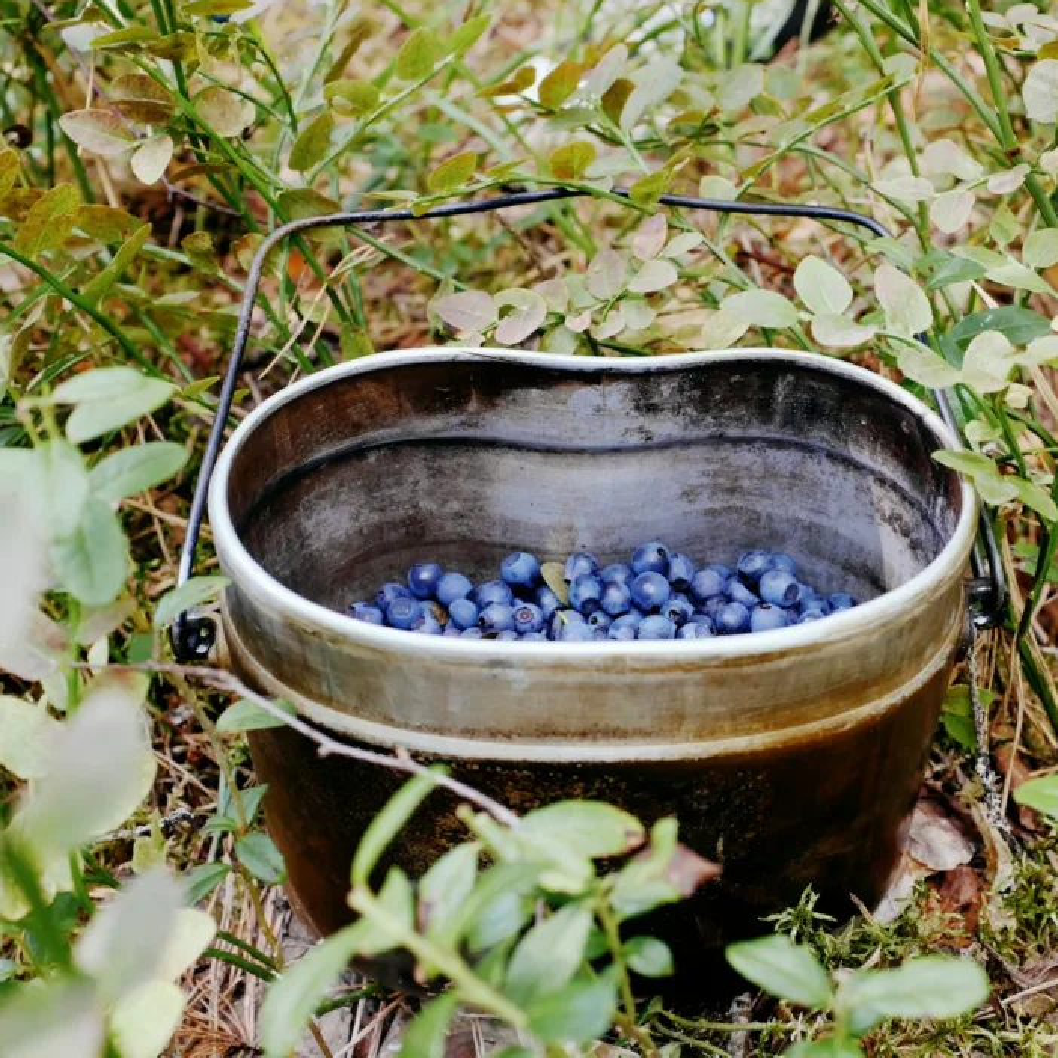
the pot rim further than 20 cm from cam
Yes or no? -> yes
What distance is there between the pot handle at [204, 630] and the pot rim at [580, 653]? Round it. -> ~10 cm
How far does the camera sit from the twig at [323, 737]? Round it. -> ~37 cm
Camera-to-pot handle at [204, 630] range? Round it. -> ~42 cm
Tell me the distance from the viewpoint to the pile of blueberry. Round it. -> ~48 cm
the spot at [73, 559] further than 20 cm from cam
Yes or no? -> yes
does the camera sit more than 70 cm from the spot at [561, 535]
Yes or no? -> no
